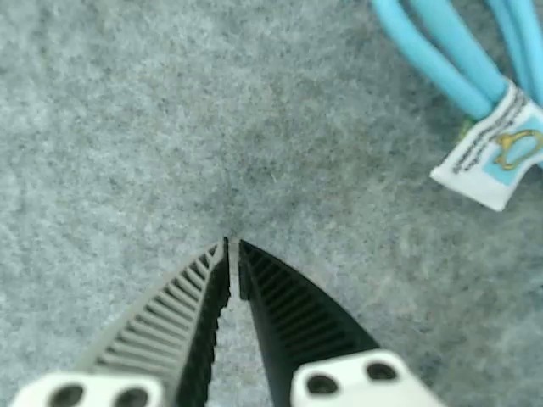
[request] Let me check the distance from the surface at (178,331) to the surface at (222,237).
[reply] Approximately 4.8 centimeters.
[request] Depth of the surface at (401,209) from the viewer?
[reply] The surface at (401,209) sits about 14.3 centimeters away.
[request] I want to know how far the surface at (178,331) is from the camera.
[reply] Around 10.0 centimeters.
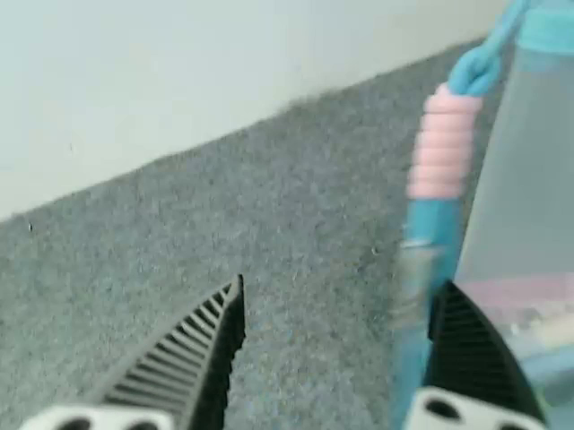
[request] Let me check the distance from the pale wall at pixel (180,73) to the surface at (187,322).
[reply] Approximately 32.3 centimeters.
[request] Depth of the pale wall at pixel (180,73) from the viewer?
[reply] The pale wall at pixel (180,73) sits about 37.3 centimeters away.
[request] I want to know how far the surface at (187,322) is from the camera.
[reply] Around 10.1 centimeters.
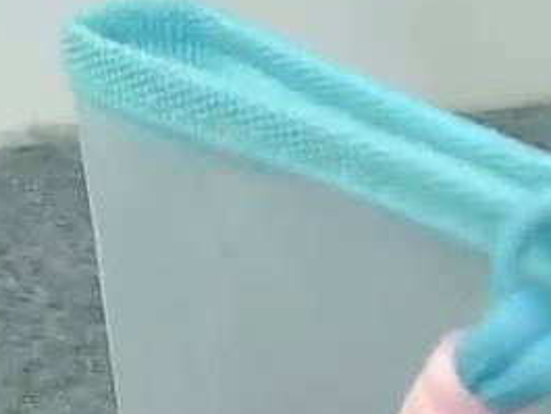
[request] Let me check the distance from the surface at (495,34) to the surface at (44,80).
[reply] Approximately 22.3 centimeters.
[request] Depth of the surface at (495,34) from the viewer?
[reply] The surface at (495,34) sits about 48.7 centimeters away.
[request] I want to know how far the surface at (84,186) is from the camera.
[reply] Around 38.5 centimeters.
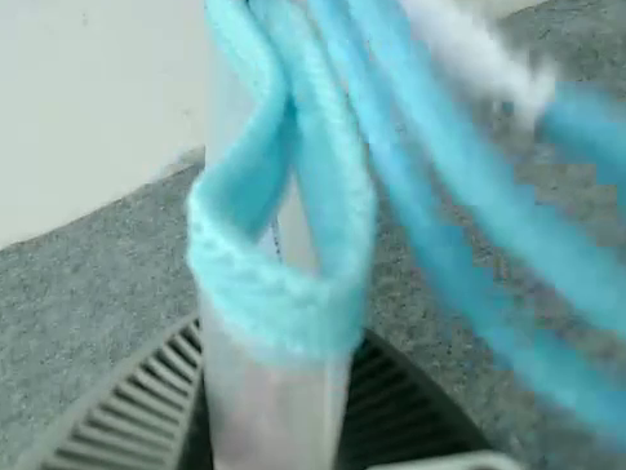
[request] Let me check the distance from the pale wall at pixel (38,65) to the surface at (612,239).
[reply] Approximately 36.6 centimeters.
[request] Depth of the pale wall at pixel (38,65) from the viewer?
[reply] The pale wall at pixel (38,65) sits about 39.2 centimeters away.
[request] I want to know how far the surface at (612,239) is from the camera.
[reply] Around 27.2 centimeters.
